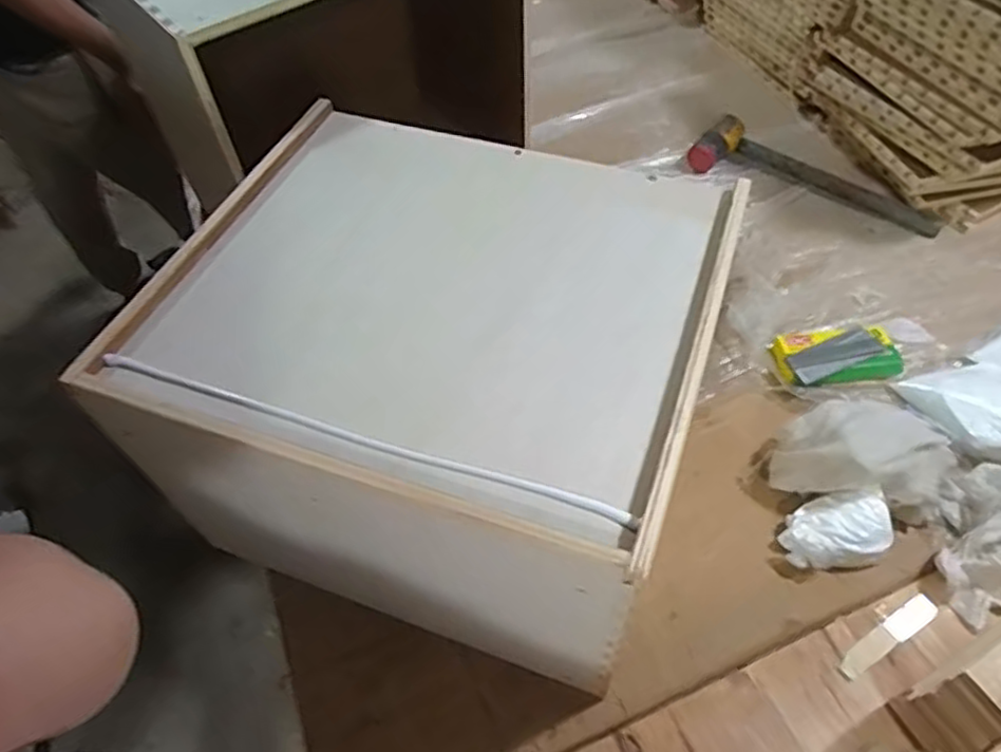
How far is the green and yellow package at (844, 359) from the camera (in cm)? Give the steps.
Opposite edges: (772, 360), (898, 349)
Physical size ≈ 13.9 cm
Apparent size = √((898 - 772)² + (360 - 349)²) = 126 px
Focal length ≈ 680 px
Distance = focal length · physical size / apparent size = 680 · 13.9 / 126 = 75.0 cm
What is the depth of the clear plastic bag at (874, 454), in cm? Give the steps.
Opposite edges: (780, 430), (950, 473)
Physical size ≈ 16.7 cm
Apparent size = √((950 - 780)² + (473 - 430)²) = 175 px
Distance = focal length · physical size / apparent size = 680 · 16.7 / 175 = 64.9 cm
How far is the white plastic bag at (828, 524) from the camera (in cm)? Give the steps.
Opposite edges: (776, 539), (892, 524)
Physical size ≈ 10.8 cm
Apparent size = √((892 - 776)² + (539 - 524)²) = 117 px
Distance = focal length · physical size / apparent size = 680 · 10.8 / 117 = 62.8 cm
